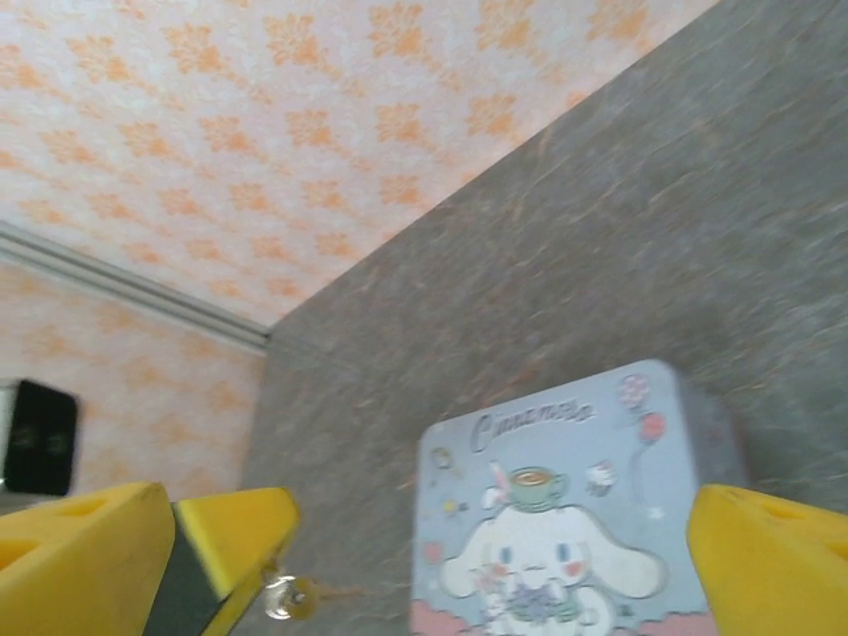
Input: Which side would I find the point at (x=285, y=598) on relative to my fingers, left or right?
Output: left
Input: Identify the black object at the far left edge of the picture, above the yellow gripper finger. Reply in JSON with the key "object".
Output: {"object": "black object with rounded corners"}
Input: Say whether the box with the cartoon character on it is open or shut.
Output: Shut
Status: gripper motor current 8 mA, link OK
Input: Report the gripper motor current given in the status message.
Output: 8 mA
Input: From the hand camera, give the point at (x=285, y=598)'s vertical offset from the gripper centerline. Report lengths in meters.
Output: down: 0.110 m
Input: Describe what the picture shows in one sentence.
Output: A light blue Cinnamoroll box sits on a grey marbled surface between yellow gripper fingers, with orange-and-white patterned wallpaper behind it.
